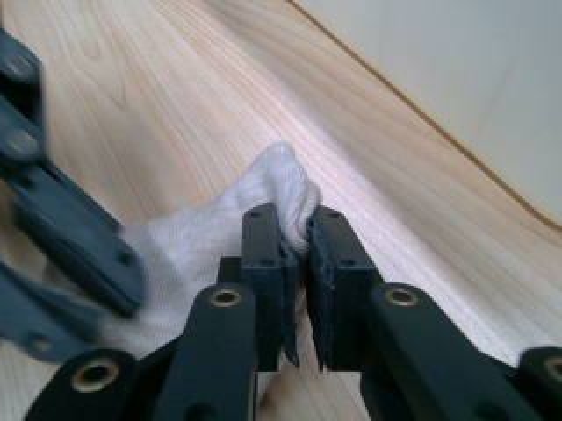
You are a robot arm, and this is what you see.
Query: what is distance of the spot at pixel (406, 148) to the camera
[a] 11.3 centimetres
[b] 22.7 centimetres
[c] 16.1 centimetres
Result: [c]
Query: The spot at pixel (25, 62) is how far from the camera?
[a] 4.8 centimetres
[b] 17.1 centimetres
[c] 2.6 centimetres
[d] 9.1 centimetres
Result: [d]
Query: What distance separates the spot at pixel (58, 125) from the camera?
[a] 9.3 centimetres
[b] 18.2 centimetres
Result: [b]
Query: Report the depth difference of the spot at pixel (144, 153) with respect to the spot at pixel (452, 285).
[a] 2.6 centimetres
[b] 5.8 centimetres
[c] 3.9 centimetres
Result: [c]
